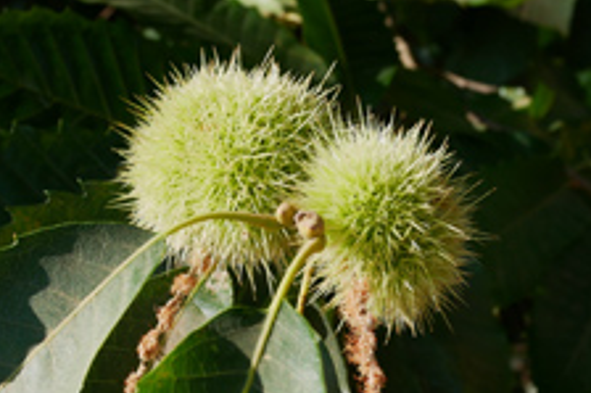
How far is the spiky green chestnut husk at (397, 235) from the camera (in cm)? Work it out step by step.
Endpoints: (388, 122), (388, 326)
Actual size ≈ 5.8 cm
Size in pixels = 326 - 122 = 204 px
Focal length ≈ 1630 px
Depth = focal length · actual size / size in pixels = 1630 · 5.8 / 204 = 46.3 cm
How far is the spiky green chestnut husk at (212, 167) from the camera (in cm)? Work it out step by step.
Endpoints: (269, 55), (199, 258)
Actual size ≈ 6.1 cm
Size in pixels = √((269 - 199)² + (258 - 55)²) = 215 px
Depth = focal length · actual size / size in pixels = 1630 · 6.1 / 215 = 46.2 cm
